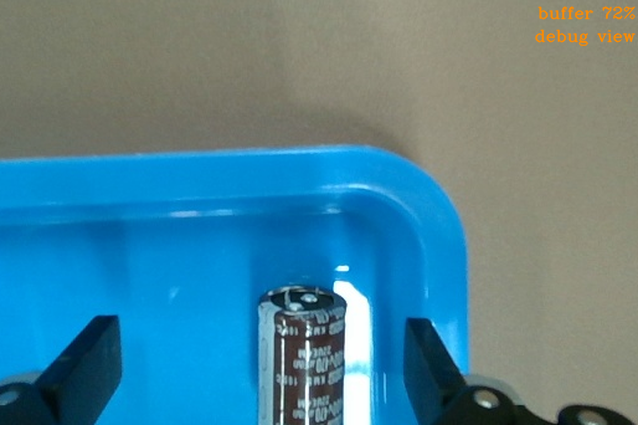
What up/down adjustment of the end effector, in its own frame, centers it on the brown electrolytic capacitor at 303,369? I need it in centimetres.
0.1 centimetres down

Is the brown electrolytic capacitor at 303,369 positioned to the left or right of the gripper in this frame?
right

